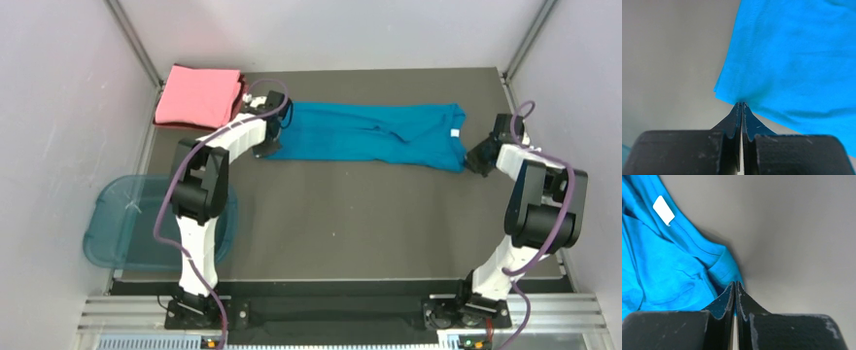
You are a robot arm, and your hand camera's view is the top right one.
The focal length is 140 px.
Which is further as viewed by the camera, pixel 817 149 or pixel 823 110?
pixel 823 110

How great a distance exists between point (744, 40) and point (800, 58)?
0.177 ft

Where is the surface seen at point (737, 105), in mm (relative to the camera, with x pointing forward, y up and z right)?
(132, -17, -3)

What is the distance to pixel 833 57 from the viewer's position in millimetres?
125

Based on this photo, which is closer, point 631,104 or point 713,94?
point 713,94

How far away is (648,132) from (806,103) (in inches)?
5.46

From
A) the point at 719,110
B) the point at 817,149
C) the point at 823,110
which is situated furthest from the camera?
the point at 719,110

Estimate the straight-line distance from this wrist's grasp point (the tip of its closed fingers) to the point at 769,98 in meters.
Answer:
0.03

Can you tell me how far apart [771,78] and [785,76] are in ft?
0.04

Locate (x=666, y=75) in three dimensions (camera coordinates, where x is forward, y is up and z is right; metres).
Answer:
(0.163, 0.014, -0.085)

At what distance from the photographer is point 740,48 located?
13.3 centimetres

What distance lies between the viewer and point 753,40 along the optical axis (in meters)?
0.13

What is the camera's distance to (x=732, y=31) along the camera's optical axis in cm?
13.6

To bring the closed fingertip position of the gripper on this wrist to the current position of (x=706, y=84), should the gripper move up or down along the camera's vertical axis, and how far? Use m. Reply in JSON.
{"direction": "up", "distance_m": 0.022}

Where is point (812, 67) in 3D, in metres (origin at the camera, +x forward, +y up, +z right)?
(0.131, 0.019, 0.067)

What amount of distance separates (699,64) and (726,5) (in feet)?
0.20

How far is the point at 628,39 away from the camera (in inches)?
6.16

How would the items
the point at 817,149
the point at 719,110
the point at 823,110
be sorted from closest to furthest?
the point at 817,149 → the point at 823,110 → the point at 719,110

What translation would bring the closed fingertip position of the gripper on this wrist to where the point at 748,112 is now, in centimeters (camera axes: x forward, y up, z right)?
(-3.7, -0.1, 0.5)

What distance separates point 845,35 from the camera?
0.12m

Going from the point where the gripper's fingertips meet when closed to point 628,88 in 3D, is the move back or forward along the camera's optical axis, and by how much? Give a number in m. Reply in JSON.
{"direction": "forward", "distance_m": 0.028}

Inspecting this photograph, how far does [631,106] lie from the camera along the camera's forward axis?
0.614 feet

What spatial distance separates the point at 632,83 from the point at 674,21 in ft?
0.32

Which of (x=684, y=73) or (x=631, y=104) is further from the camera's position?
(x=631, y=104)

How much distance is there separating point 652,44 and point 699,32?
2.21 inches

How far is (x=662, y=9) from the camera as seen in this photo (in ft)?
0.46

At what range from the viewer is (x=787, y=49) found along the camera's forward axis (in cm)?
12.9
